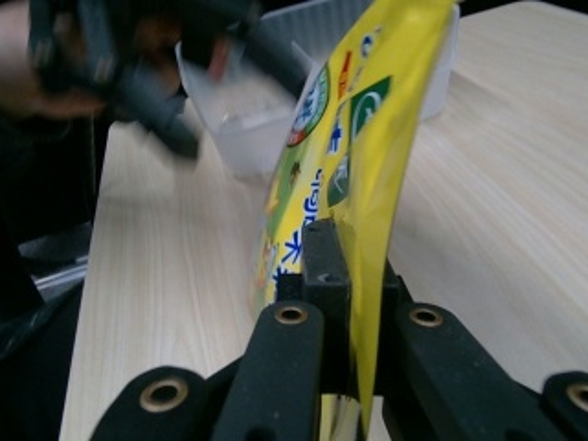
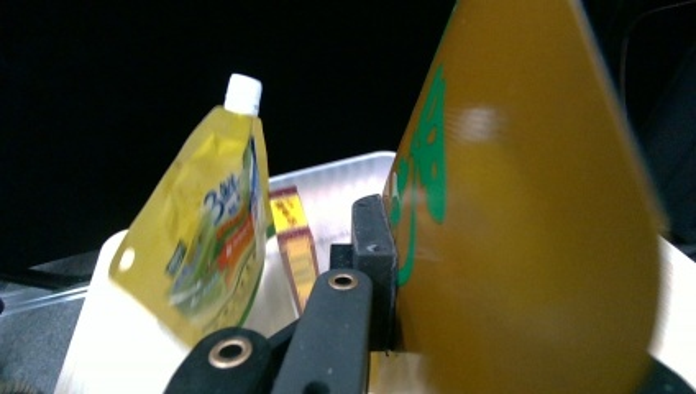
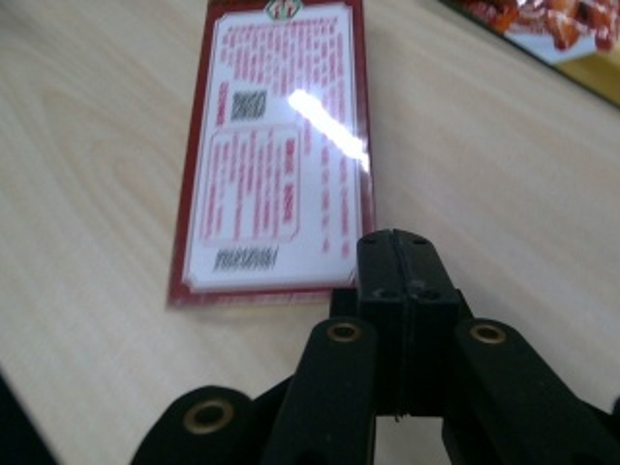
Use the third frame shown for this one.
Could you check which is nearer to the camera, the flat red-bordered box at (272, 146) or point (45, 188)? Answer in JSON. {"value": "flat red-bordered box at (272, 146)"}
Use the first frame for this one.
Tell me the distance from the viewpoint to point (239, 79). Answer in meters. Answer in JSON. {"value_m": 0.434}
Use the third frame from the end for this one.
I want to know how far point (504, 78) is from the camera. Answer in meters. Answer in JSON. {"value_m": 0.414}
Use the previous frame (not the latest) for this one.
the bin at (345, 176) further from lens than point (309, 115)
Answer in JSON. {"value": false}
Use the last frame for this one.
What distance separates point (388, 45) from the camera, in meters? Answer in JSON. {"value_m": 0.170}
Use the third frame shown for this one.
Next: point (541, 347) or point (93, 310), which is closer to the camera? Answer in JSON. {"value": "point (541, 347)"}
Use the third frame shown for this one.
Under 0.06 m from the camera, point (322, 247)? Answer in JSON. {"value": false}
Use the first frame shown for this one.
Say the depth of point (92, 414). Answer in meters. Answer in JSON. {"value_m": 0.221}
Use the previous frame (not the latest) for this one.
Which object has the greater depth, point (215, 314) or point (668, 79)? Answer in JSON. {"value": "point (668, 79)"}
